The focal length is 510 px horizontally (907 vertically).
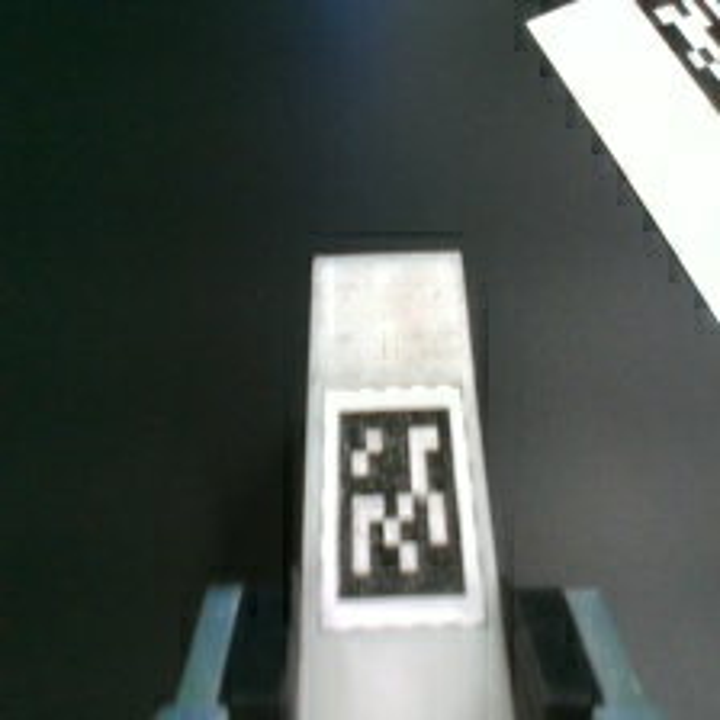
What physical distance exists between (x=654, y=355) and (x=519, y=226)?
44mm

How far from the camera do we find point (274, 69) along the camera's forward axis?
0.180 m

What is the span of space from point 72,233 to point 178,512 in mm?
63

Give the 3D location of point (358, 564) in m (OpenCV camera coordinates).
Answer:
(-0.001, 0.018, 0.078)

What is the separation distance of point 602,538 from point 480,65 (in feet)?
0.368

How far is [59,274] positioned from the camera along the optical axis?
137 mm

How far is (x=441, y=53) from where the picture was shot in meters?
0.194

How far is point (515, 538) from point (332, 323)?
63mm

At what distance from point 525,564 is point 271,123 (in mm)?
110

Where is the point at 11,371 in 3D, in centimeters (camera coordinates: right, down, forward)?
(-8.6, 0.2, 12.4)

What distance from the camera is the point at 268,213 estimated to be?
15.2 centimetres

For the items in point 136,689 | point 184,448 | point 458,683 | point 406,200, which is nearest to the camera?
point 458,683

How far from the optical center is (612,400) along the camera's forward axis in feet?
0.453

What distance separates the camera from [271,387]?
129mm

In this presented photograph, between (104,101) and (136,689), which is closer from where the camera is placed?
(136,689)

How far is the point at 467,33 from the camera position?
0.656 ft

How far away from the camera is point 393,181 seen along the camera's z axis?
0.163 meters

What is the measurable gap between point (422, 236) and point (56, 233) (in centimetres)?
10.5

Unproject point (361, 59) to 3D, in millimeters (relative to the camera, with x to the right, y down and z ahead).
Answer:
(-1, -61, 187)

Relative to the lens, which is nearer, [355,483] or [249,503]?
[355,483]

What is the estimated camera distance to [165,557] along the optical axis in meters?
0.110

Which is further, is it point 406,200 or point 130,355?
point 406,200

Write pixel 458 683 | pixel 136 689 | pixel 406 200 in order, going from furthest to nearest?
pixel 406 200 > pixel 136 689 > pixel 458 683
